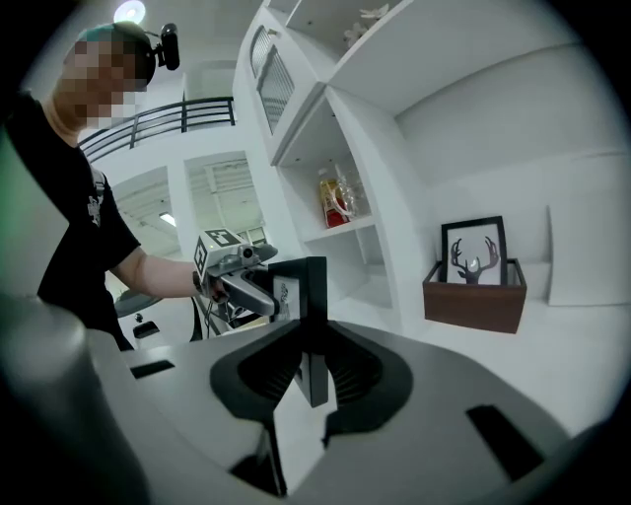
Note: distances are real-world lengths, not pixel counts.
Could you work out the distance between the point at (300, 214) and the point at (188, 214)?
approximately 162.9 cm
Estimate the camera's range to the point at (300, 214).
approximately 44.4 cm
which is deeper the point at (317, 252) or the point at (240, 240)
the point at (317, 252)
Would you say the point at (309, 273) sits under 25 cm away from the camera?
yep
